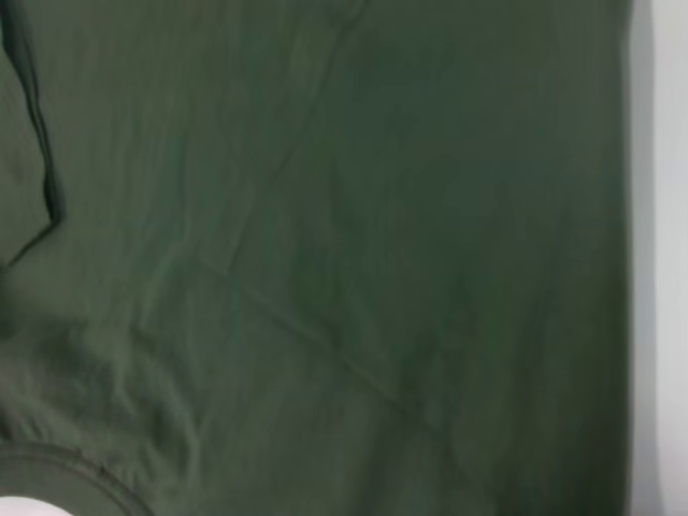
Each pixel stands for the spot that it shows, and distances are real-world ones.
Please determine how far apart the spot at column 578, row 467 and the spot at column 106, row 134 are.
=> ~28.2 cm
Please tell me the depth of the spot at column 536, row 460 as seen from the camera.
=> ~19.9 cm
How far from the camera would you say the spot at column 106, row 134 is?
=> ~35.0 cm
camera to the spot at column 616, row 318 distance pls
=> ~19.2 cm
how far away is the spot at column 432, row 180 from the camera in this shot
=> ~23.0 cm
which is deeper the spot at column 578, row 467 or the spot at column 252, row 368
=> the spot at column 252, row 368
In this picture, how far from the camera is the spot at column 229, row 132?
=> ~29.5 cm
